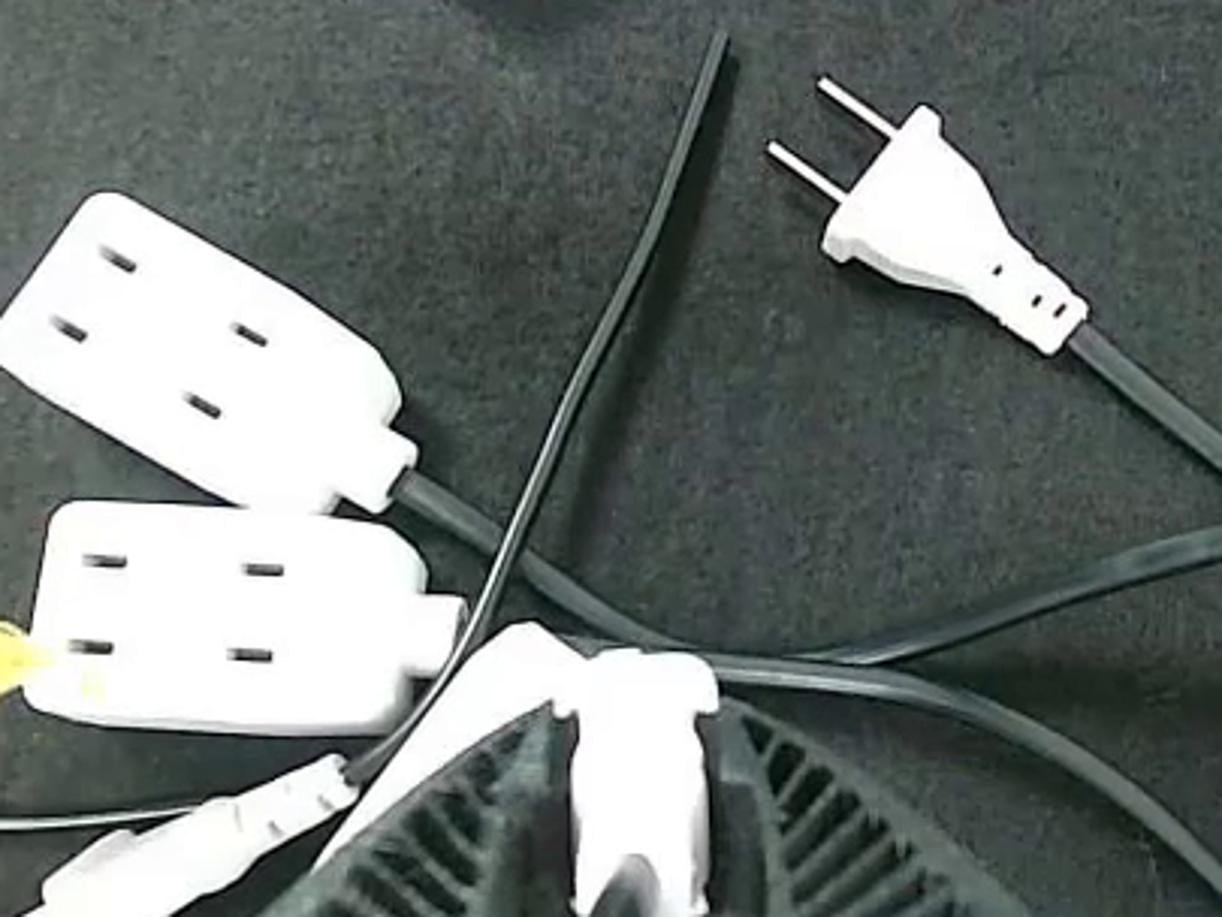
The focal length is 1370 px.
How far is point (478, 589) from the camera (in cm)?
20.2
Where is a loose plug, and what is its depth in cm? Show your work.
Pixel: (930, 224)
Opposite edges: (871, 268), (982, 181)
Span in the image = sqrt((982 - 871)**2 + (268 - 181)**2) = 141 px
True span ~ 2.0 cm
Distance from the camera = focal length * true span / span in the image = 1370 * 2.0 / 141 = 19.4 cm
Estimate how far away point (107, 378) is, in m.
0.188
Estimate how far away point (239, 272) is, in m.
0.195
